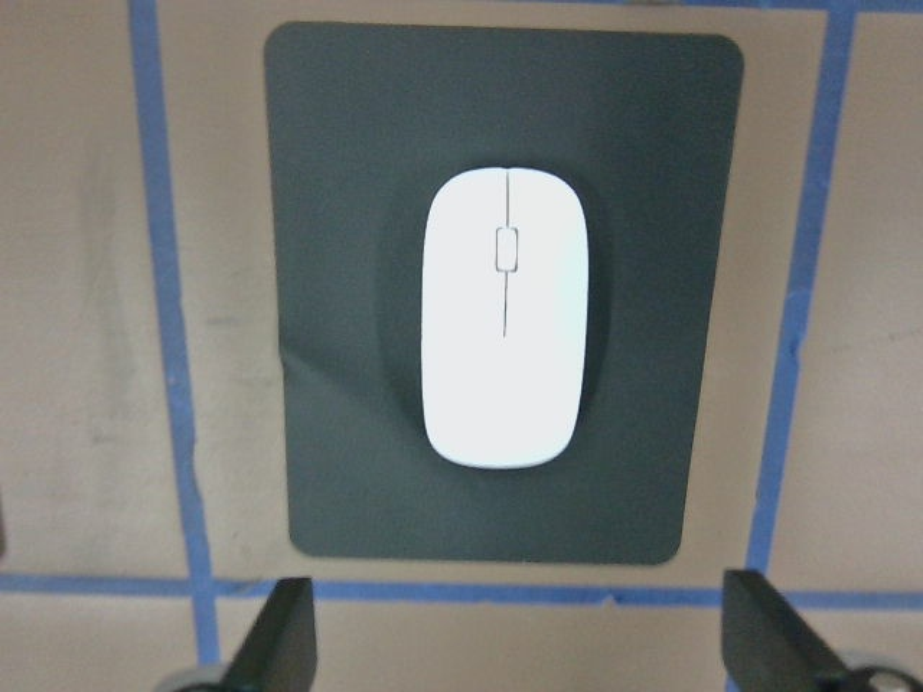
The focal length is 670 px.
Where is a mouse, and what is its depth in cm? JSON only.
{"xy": [505, 241], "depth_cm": 22.8}
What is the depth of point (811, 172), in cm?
24.2
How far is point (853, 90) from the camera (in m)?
0.235
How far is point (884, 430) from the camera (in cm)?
27.0
